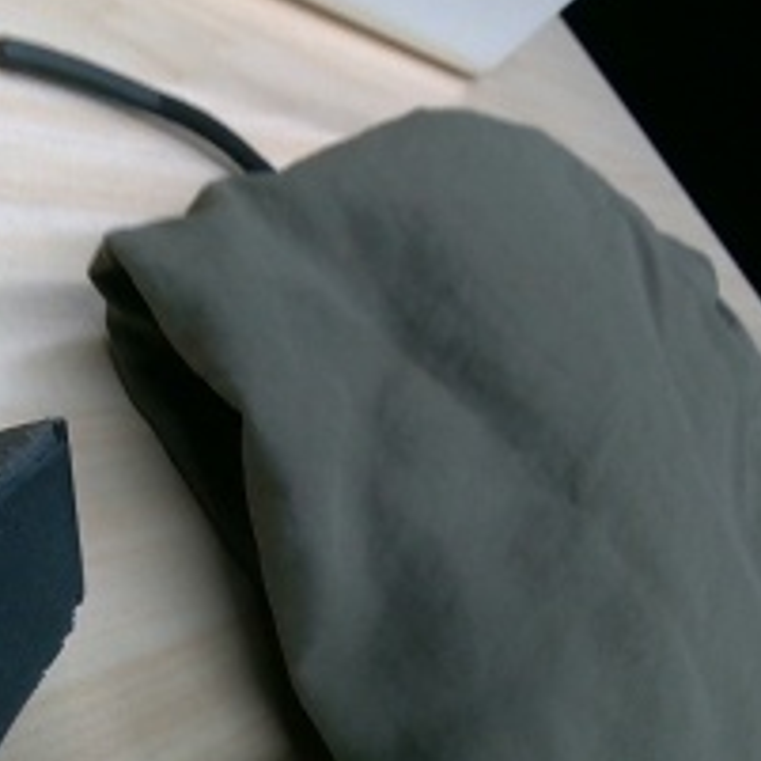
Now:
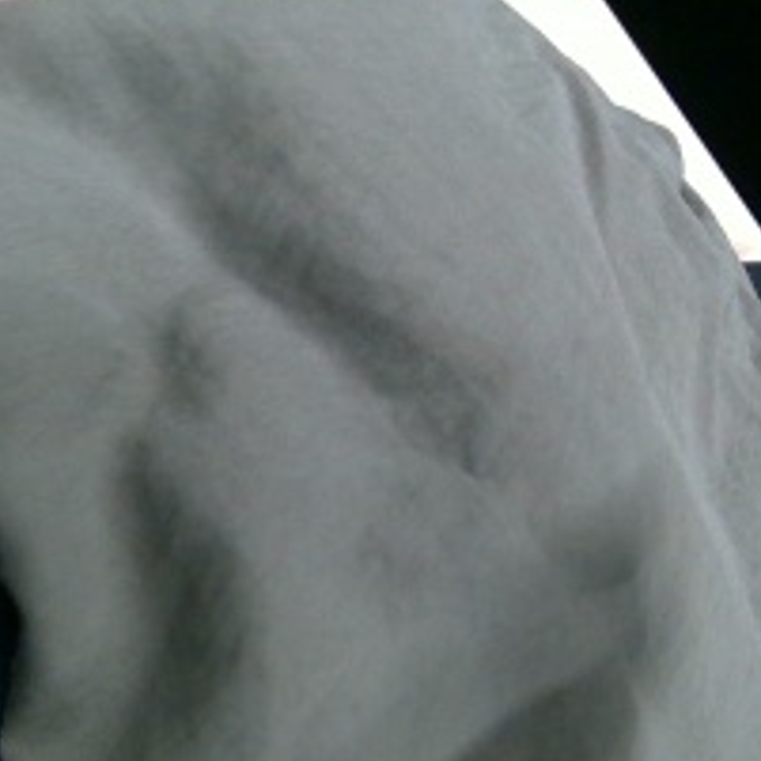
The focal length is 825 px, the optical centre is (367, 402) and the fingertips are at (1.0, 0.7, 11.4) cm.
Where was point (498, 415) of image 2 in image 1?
[592, 467]
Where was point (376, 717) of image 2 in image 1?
[529, 655]
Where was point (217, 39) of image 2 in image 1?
[409, 207]
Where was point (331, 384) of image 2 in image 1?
[483, 442]
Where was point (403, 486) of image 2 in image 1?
[532, 511]
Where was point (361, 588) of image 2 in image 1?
[512, 575]
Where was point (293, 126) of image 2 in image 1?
[457, 268]
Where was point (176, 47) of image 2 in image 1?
[383, 212]
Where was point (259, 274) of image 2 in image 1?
[433, 365]
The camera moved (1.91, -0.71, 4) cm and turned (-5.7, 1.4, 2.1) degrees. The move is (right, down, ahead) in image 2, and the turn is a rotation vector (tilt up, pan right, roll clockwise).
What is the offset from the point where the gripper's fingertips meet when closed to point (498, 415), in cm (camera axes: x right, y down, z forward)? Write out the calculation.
Match in image 1: (592, 467)
Lens distortion: small
Without the rotation = (592, 467) rotated by (5.7, -1.4, -2.1) degrees = (571, 377)
Shift in x = 571 - 498 = 73 px
Pixels from centre = 571 - 367 = 204 px
Depth = (focal length * move right - pixels from centre * move ahead) / shift = (825 * 1.91 - 204 * 4) / 73 = (1575.75 - 816) / 73 = 759.75 / 73 = 10.4 cm
Right of the camera = (x - centre x) * depth / focal length = (498 - 367) * 10.4 / 825 = 1.7 cm
Down from the camera = (y - centre y) * depth / focal length = (415 - 402) * 10.4 / 825 = 0.2 cm
Offset = (right, down, depth) - fingertips = (1.7, 0.2, 10.4) - (1.0, 0.7, 11.4) = (0.7, -0.5, -1.0) cm
Between the fingers? yes
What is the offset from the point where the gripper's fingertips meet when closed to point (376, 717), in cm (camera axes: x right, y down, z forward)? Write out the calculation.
Match in image 1: (529, 655)
Lens distortion: small
Without the rotation = (529, 655) rotated by (5.7, -1.4, -2.1) degrees = (512, 561)
Shift in y = 561 - 717 = -156 px
Pixels from centre = 561 - 402 = 159 px
Depth = (focal length * move down - pixels from centre * move ahead) / shift = (825 * (-0.71) - 159 * 4) / (-156) = (-585.75 - 636) / (-156) = -1221.75 / (-156) = 7.8 cm
Right of the camera = (x - centre x) * depth / focal length = (376 - 367) * 7.8 / 825 = 0.1 cm
Down from the camera = (y - centre y) * depth / focal length = (717 - 402) * 7.8 / 825 = 3.0 cm
Offset = (right, down, depth) - fingertips = (0.1, 3.0, 7.8) - (1.0, 0.7, 11.4) = (-0.9, 2.3, -3.6) cm
Between the fingers? maybe
